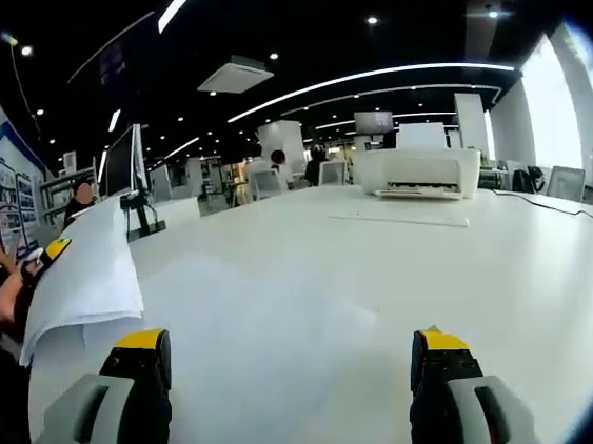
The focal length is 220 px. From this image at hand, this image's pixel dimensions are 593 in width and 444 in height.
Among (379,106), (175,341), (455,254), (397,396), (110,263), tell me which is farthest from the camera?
(379,106)

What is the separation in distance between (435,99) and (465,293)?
6.326m

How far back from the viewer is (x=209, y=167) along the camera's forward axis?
14.957 ft

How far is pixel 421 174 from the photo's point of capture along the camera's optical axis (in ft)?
1.974

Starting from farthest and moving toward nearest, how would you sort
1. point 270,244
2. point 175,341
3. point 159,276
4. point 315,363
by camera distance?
point 270,244 → point 159,276 → point 175,341 → point 315,363

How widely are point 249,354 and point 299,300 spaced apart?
7.3cm

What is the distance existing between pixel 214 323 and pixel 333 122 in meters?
5.572

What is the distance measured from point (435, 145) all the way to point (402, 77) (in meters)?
4.334

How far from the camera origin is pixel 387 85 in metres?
4.078

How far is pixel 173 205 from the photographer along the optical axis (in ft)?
5.877

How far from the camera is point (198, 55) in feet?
7.165

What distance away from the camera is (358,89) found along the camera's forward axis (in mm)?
4398

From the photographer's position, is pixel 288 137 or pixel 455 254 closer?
pixel 455 254

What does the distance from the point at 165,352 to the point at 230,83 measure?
149.01 inches

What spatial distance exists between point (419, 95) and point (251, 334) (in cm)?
603.3

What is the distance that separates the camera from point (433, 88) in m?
3.771

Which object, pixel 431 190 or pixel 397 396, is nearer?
pixel 397 396

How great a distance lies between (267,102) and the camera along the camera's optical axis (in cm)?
434.7

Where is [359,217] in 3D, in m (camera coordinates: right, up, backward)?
(0.128, 0.010, -0.439)

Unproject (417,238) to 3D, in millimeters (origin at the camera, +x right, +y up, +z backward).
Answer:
(176, -22, -288)

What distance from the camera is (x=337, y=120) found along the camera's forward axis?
499.5 cm

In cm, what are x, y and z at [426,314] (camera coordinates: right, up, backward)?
(9.9, -6.8, -13.7)
